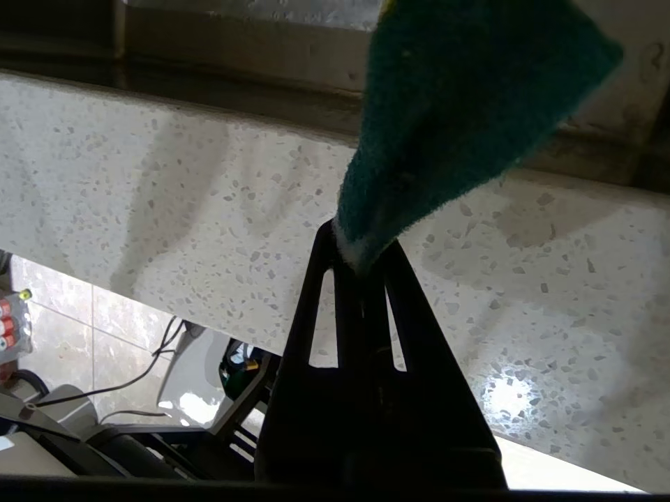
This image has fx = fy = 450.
- Is the separation between point (15, 269) and the camera under 100 centimetres?
- nope
- How far is point (155, 128) from point (53, 468)? Write numbers in words.
- thirty centimetres
- I'd like the distance from the camera to point (53, 468). Write numbers in words.
- thirty-three centimetres
- Judging by depth only, is point (56, 114) nearer to the viewer than point (46, 340)?
- yep
- How far does the camera sit from point (155, 128)? Write numbers in words.
- nineteen centimetres
- Let me know whether point (174, 152) is farther from the camera than 30 centimetres.
- nope
